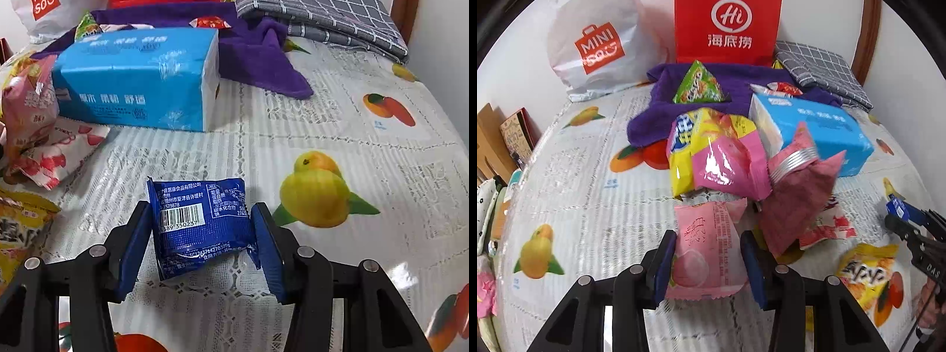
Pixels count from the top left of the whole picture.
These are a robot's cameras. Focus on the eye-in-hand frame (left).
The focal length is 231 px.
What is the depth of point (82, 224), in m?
0.129
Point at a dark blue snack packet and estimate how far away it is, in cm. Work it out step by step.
Pixel: (201, 223)
Endpoints: (152, 229), (249, 217)
Size in the image = √((249 - 152)² + (229 - 217)²) = 98 px
Physical size ≈ 4.7 cm
Depth = focal length × physical size / size in the image = 231 × 4.7 / 98 = 11.1 cm
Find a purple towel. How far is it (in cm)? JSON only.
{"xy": [257, 58], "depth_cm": 21.1}
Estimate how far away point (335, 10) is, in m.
0.316
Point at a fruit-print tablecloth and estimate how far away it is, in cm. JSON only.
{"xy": [366, 126], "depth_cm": 18.2}
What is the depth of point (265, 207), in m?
0.107
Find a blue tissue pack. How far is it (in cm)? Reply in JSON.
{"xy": [138, 81], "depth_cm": 15.7}
